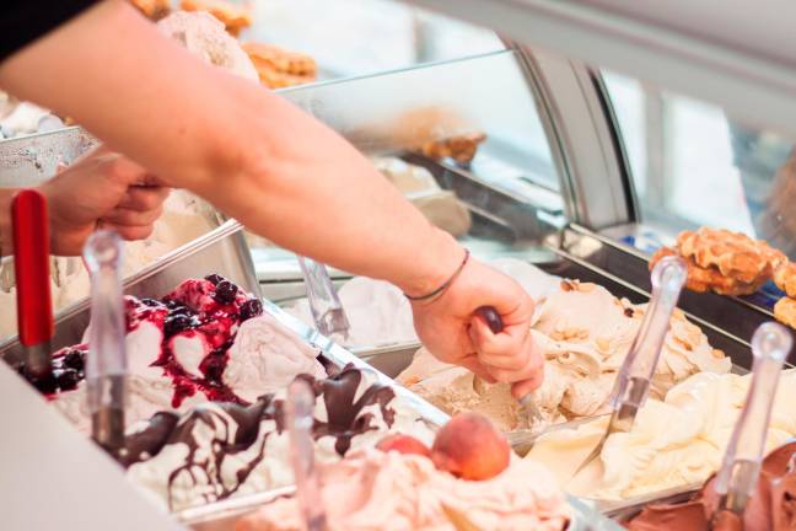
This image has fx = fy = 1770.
Question: Roughly how long would you say the black braided bracelet @ (444,285) is?
Answer: The estimated length of the black braided bracelet @ (444,285) is 0.06m.

Question: The whole peach @ (471,448) width?
Answer: The whole peach @ (471,448) has a width of 0.06m.

Question: Compute the norm of the vector from the black braided bracelet @ (444,285) to the ice cream scoop @ (106,342).
Answer: Going straight from the black braided bracelet @ (444,285) to the ice cream scoop @ (106,342) covers 0.34m.

Question: Distance of the red handle utensil @ (33,278) from the lens?
Answer: The red handle utensil @ (33,278) is at a depth of 1.38m.

